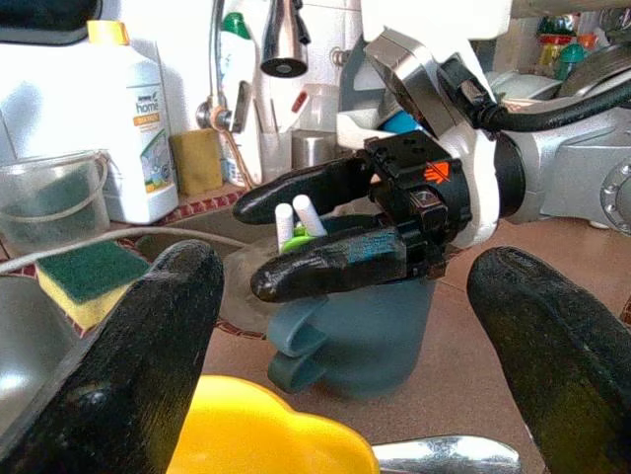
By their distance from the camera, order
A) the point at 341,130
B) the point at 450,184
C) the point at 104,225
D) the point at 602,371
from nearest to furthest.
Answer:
the point at 602,371 < the point at 450,184 < the point at 104,225 < the point at 341,130

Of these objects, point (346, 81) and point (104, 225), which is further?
point (346, 81)

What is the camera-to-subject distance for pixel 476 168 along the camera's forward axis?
0.17 metres

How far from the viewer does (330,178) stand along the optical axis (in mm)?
220

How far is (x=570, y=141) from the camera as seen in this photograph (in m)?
0.19

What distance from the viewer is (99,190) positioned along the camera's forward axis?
427 mm

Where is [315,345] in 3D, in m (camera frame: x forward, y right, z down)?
(0.209, -0.002, 0.059)

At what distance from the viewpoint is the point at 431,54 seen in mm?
147

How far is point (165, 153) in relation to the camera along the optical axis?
49.7cm

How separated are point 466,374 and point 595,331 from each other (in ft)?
0.71

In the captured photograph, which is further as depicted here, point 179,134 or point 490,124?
point 179,134

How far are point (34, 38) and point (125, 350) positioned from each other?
50.9 centimetres

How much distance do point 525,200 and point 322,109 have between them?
0.54 metres

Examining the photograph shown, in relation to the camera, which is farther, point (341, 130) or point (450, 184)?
point (341, 130)

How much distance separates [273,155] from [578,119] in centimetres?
55.7

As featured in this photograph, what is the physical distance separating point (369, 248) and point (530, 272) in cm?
8.4

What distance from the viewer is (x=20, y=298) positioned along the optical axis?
0.40m

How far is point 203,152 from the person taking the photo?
1.912ft

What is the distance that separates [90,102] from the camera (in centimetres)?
43.5

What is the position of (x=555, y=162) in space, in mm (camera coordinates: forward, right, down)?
(195, 116, -34)

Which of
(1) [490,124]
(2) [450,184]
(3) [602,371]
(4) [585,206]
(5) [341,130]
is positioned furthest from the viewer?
(5) [341,130]

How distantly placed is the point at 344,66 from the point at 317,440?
66.6 centimetres

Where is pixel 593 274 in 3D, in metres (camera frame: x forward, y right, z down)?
(0.386, 0.267, 0.041)
